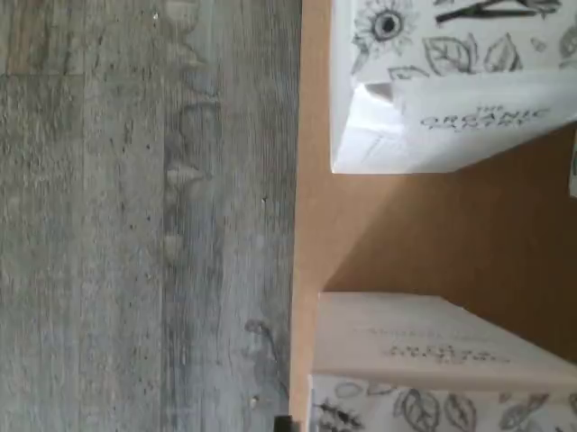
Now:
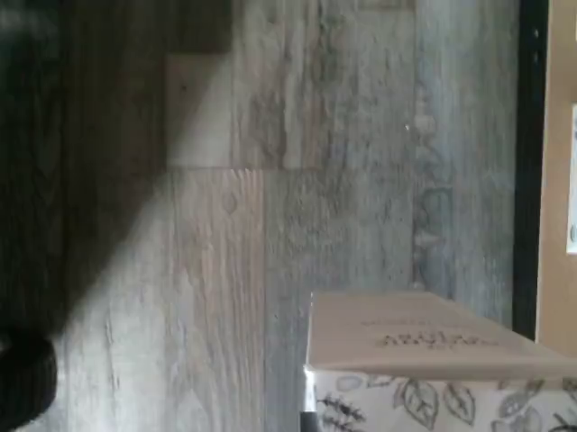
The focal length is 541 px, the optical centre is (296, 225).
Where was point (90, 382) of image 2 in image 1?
out of view
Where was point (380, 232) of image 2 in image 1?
[119, 164]
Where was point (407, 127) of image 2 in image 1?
[156, 16]
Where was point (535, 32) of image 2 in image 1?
out of view
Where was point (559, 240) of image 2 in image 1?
[323, 155]
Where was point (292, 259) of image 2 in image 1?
out of view
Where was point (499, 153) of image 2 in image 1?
[282, 54]
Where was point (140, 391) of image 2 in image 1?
out of view
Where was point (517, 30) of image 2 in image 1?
out of view
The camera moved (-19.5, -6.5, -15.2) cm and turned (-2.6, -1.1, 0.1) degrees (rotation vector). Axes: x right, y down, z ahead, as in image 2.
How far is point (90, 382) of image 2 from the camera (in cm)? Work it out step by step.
In image 1: out of view, so can't triangulate
Depth ≈ 53.7 cm
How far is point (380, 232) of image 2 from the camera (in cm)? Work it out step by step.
In image 1: (119, 164)
Lens distortion: small
With the camera's turn undone = (119, 164) rotated by (2.6, 1.1, -0.1) degrees = (129, 140)
Parallax in x = 129 - 380 = -251 px
Pixels from centre = 129 - 296 = -167 px
Depth = (focal length * move right - pixels from centre * move ahead) / parallax = (541 * (-19.5) - (-167) * (-15.2)) / (-251) = (-10549.5 - 2538.4) / (-251) = -13087.9 / (-251) = 52.1 cm
